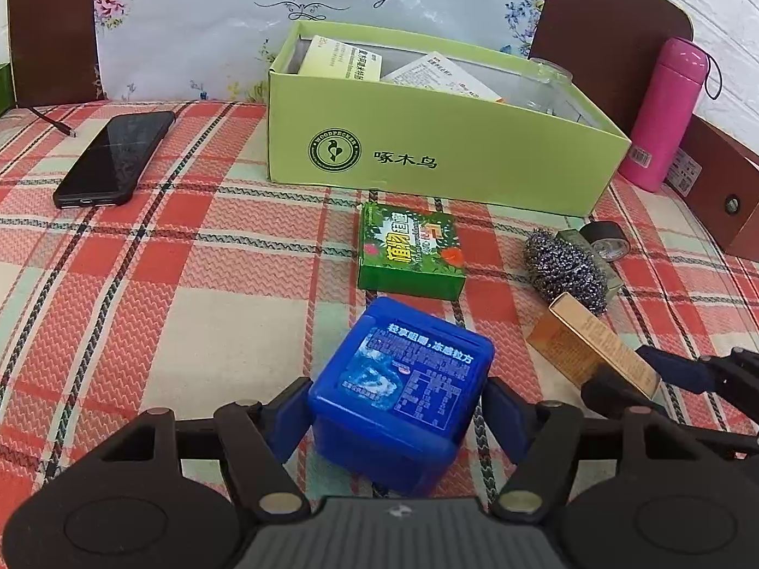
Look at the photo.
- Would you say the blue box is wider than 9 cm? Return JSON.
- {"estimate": false}
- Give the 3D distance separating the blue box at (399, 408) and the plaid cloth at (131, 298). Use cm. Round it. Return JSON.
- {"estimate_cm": 17}
